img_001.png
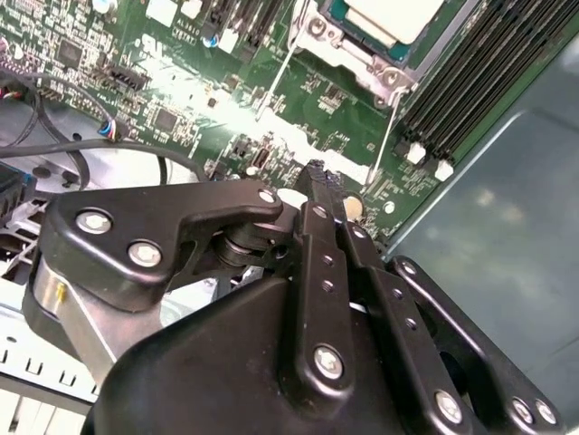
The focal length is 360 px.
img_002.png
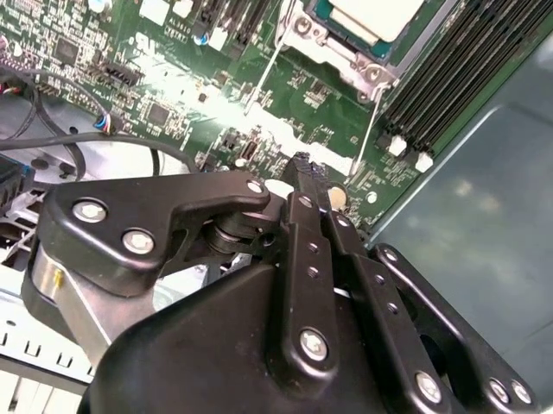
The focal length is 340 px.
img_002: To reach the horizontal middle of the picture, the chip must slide right.
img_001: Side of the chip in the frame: left.
